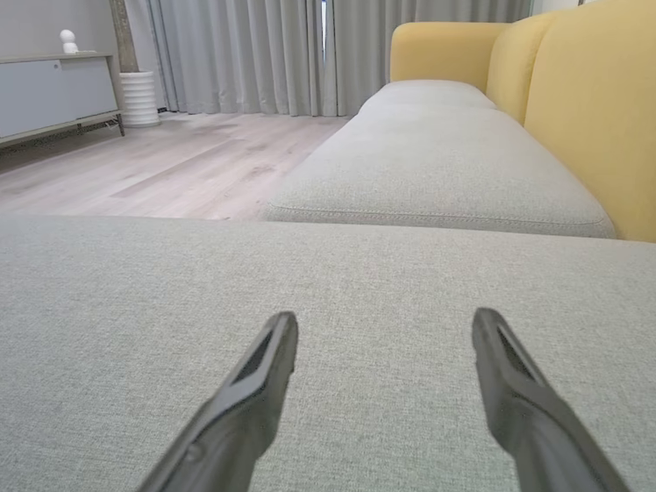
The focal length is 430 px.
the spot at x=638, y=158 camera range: 601 mm.
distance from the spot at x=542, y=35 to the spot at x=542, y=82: 257 mm.
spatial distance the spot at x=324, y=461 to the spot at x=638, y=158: 657 mm.
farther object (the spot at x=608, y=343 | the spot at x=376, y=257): The spot at x=376, y=257.
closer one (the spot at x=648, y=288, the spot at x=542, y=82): The spot at x=648, y=288.
